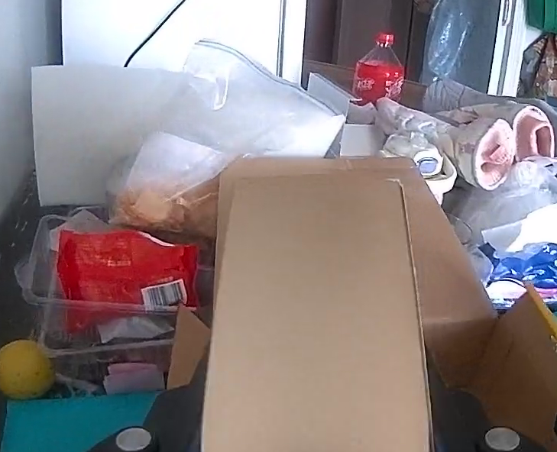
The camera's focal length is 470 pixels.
distance from camera to the point at (425, 248) - 0.416 m
camera range to the point at (64, 435) - 0.329 m
closer to viewer the point at (340, 17) vs the point at (519, 125) - the point at (519, 125)
Euclidean distance the point at (520, 405) to the point at (64, 435) - 0.366 m
the point at (351, 112) depth (from camera) - 0.753 m
estimated depth of the point at (520, 405) - 0.312 m
the point at (208, 447) depth value - 0.080 m
